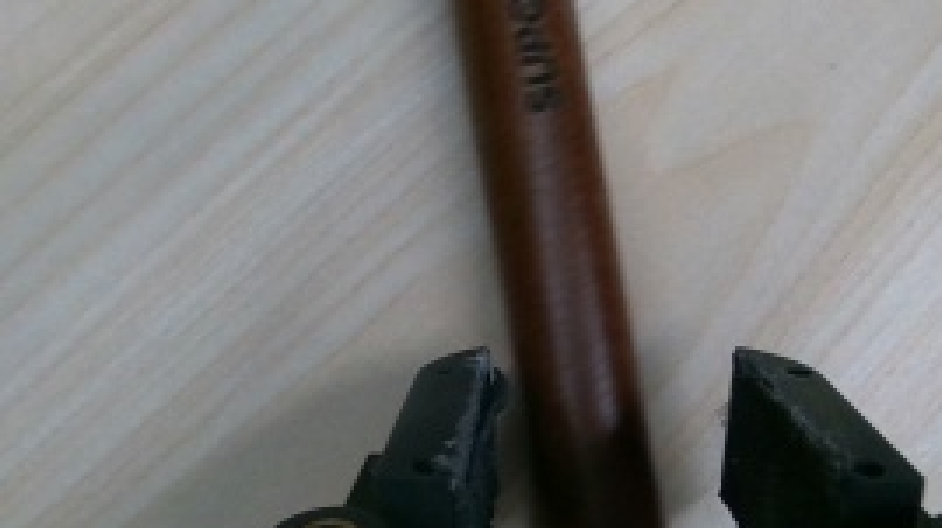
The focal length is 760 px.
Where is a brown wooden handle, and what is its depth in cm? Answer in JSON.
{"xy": [558, 243], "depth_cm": 11.1}
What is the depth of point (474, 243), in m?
0.120
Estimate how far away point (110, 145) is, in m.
0.115
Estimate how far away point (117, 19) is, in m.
0.116
